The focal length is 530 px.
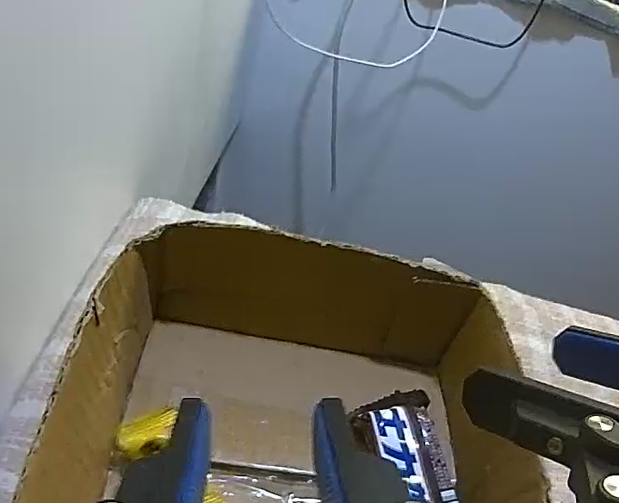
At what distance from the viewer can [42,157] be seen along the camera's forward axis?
0.203m

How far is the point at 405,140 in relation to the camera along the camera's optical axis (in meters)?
0.723

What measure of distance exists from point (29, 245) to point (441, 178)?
2.074ft

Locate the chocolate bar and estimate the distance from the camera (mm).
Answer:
[405, 447], 204 mm

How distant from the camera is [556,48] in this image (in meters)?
0.609

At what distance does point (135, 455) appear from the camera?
0.646 ft

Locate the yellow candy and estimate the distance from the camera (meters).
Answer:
(147,431), 0.202 meters

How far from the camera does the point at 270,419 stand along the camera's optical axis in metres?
0.227

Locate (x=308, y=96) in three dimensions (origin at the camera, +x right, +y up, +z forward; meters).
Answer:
(0.001, 0.211, 0.703)

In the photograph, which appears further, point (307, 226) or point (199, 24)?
point (307, 226)

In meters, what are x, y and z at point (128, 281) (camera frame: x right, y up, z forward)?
(-0.076, -0.012, 0.215)

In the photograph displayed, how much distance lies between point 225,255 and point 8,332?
10.5 centimetres

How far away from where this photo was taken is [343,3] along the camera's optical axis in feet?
2.017

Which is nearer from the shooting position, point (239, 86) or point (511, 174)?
point (239, 86)

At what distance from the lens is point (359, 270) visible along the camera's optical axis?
24.5 cm

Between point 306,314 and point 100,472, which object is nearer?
point 100,472

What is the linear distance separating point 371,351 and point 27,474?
182mm

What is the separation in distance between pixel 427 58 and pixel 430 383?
507 millimetres

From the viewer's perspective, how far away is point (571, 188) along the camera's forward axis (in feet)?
2.373
